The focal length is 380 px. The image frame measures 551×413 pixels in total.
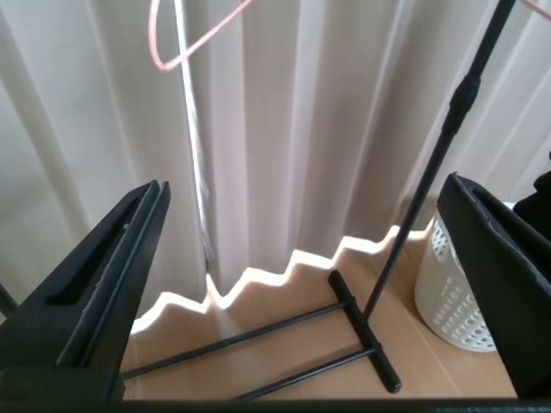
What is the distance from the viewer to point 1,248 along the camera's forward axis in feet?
2.670

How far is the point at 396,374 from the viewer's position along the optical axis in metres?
1.059

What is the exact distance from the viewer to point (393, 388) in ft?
3.410

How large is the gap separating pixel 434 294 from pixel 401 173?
0.368 meters

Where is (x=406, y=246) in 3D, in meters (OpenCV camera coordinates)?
(0.502, 0.151, 1.432)

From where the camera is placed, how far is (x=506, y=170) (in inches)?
53.94

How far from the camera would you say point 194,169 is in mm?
819

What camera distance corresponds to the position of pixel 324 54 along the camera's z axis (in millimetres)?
789

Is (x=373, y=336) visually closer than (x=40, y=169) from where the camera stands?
No

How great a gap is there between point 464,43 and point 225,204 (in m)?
0.669

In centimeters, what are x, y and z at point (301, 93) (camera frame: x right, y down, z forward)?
(5.4, -23.9, 79.3)

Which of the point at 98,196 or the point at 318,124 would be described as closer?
the point at 98,196

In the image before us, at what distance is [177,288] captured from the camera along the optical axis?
3.793 feet

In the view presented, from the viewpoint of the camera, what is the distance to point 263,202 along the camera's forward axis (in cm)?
101.8

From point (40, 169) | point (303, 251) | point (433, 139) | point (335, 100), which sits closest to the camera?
point (40, 169)

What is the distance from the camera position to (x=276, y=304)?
1.227 metres

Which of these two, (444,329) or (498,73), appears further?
(444,329)

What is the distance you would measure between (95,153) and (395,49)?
642 millimetres

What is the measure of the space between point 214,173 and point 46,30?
0.389m

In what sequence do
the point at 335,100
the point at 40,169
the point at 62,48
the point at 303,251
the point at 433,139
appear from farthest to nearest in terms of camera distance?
the point at 303,251 > the point at 433,139 > the point at 335,100 > the point at 40,169 > the point at 62,48

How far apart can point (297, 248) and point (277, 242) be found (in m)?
0.213

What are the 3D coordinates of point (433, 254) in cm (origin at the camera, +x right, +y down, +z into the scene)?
(44.4, 13.4, 105.3)

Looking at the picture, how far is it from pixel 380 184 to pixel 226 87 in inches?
25.24
